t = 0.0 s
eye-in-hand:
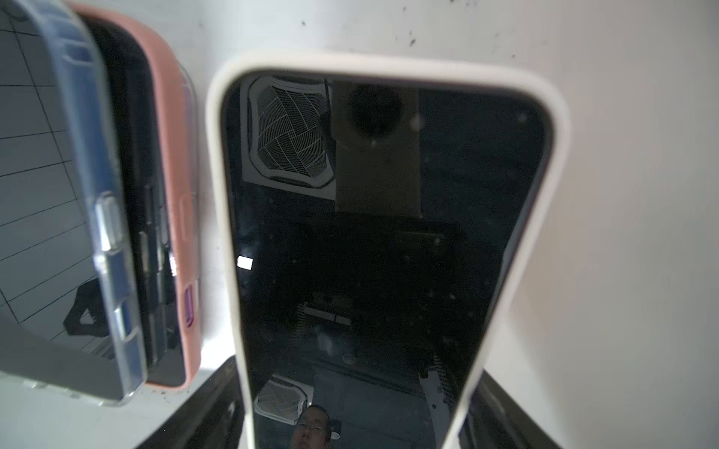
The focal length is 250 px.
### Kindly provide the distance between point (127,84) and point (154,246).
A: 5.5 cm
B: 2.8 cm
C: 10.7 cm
A

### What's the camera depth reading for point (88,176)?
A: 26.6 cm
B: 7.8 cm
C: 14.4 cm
B

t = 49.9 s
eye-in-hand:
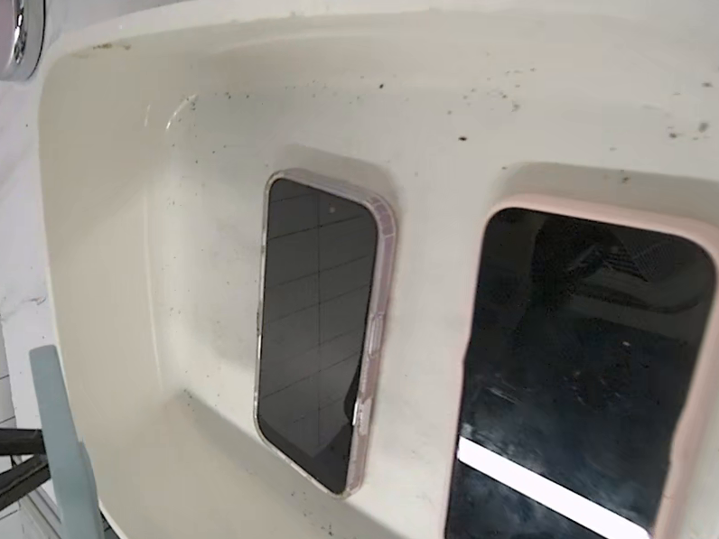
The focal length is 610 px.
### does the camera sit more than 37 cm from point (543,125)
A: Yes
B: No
B

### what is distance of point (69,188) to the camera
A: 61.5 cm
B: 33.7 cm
B

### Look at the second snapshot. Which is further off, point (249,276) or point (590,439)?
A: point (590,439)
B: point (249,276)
B

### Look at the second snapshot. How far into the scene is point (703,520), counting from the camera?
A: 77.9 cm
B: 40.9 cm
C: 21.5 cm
C

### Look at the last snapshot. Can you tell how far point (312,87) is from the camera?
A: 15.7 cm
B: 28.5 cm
B

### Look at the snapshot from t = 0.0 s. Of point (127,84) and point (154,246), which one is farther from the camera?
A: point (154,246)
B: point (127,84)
A

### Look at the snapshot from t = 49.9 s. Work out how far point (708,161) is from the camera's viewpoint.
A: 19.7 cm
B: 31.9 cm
A

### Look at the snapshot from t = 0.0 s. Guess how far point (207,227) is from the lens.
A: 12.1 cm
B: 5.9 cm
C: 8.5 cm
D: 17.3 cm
A

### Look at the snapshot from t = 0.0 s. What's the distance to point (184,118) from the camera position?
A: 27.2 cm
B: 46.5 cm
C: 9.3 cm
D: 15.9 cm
C

